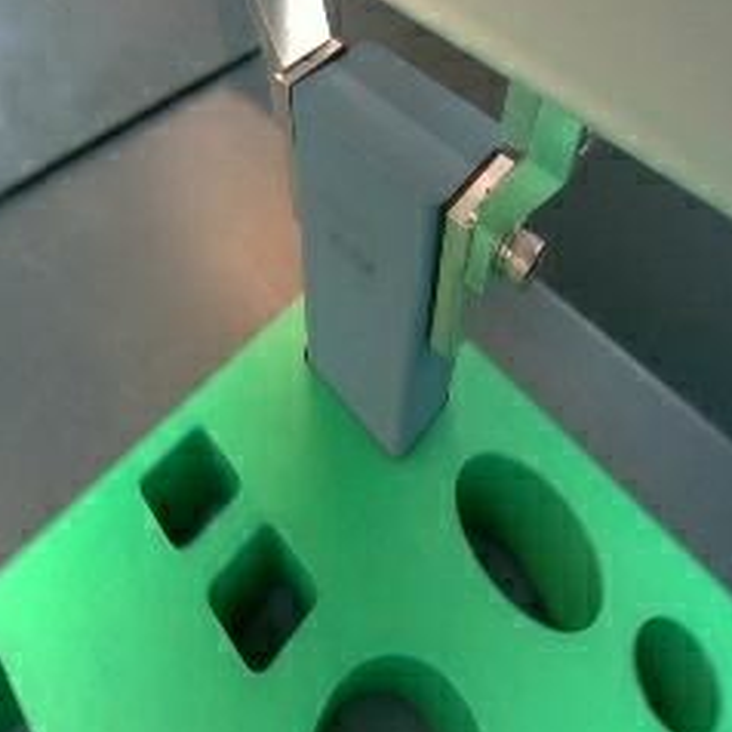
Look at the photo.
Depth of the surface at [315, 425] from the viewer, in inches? That's 7.0 inches.
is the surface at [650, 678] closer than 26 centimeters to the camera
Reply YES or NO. YES
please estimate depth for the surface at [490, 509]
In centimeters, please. 20.6 centimeters or so.
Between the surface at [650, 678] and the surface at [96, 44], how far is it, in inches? I get 15.5 inches.
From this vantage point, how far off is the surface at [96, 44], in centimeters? The camera is 30.5 centimeters from the surface at [96, 44].
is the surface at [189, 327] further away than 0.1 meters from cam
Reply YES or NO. YES
